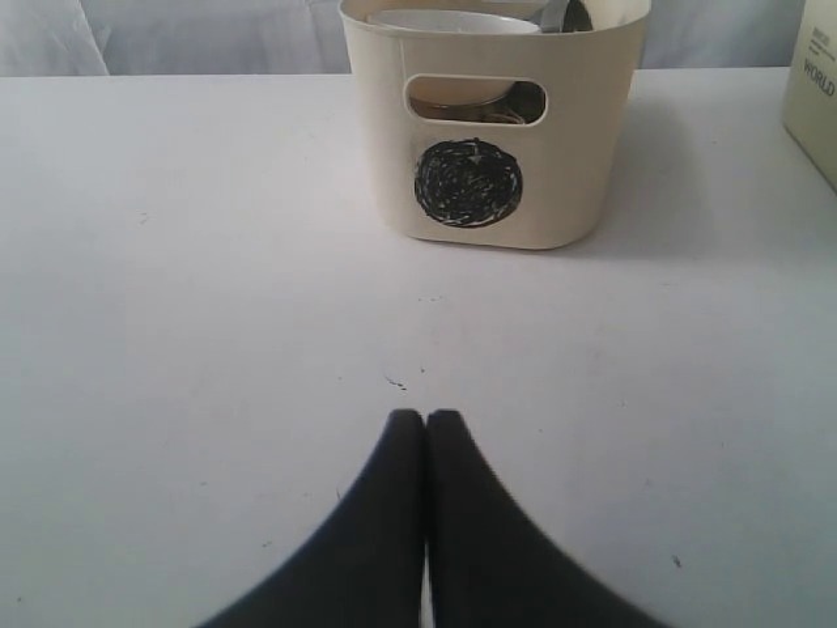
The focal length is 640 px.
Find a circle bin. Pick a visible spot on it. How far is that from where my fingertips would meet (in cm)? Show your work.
Where the fingertips would meet: pixel (425, 456), depth: about 12.0 cm
Circle bin: pixel (518, 186), depth: about 38.5 cm
Forward = object depth - fingertip depth = 38.5 - 12.0 = 26.5 cm
Right of the fingertips: about 5.9 cm
Down from the fingertips: about -9.1 cm
Distance = sqrt(forward^2 + right^2 + down^2) = sqrt(26.5^2 + 5.9^2 + (-9.1)^2) = 28.6 cm
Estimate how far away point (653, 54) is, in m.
0.693
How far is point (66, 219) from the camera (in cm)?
47.9
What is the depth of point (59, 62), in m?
0.777
